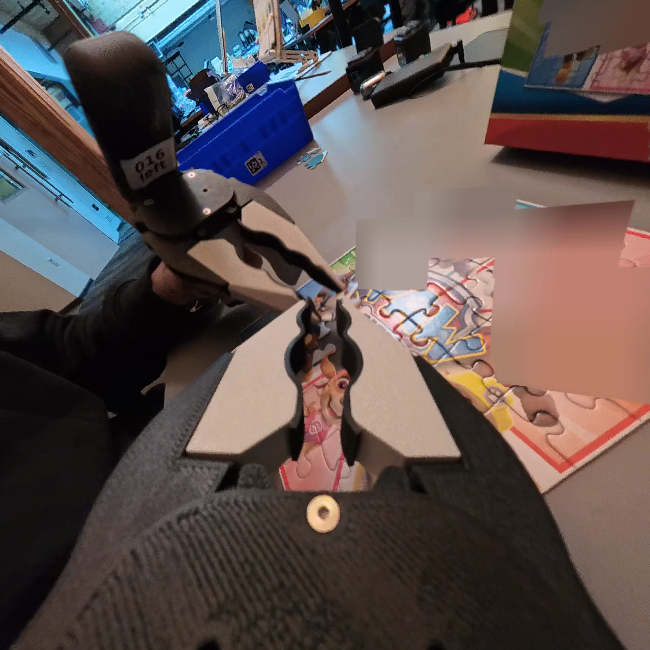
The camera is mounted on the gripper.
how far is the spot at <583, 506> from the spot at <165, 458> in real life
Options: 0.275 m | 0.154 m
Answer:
0.154 m
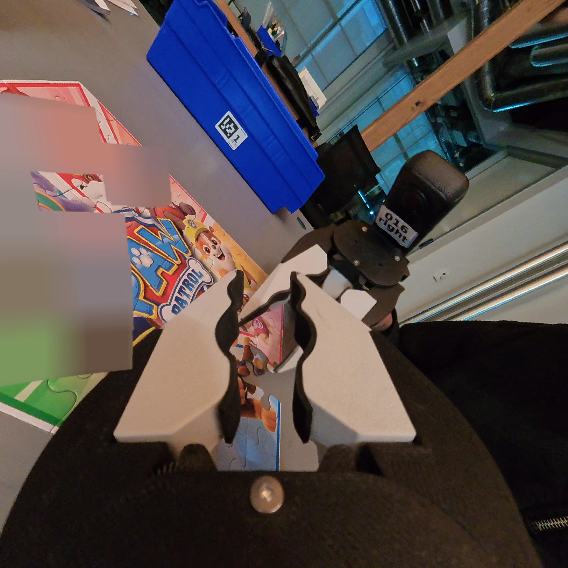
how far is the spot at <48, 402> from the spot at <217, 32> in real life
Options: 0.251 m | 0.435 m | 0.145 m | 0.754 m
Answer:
0.435 m
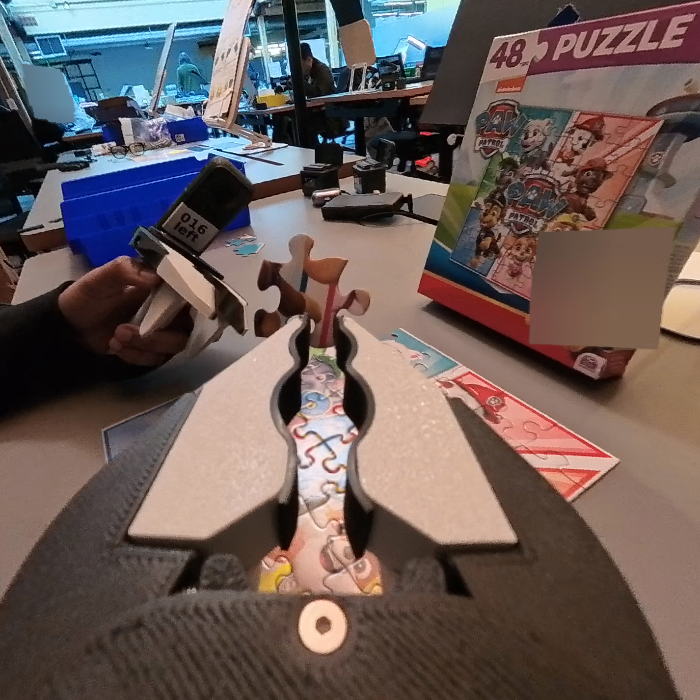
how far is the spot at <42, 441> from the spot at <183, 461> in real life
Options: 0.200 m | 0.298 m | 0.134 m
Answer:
0.298 m
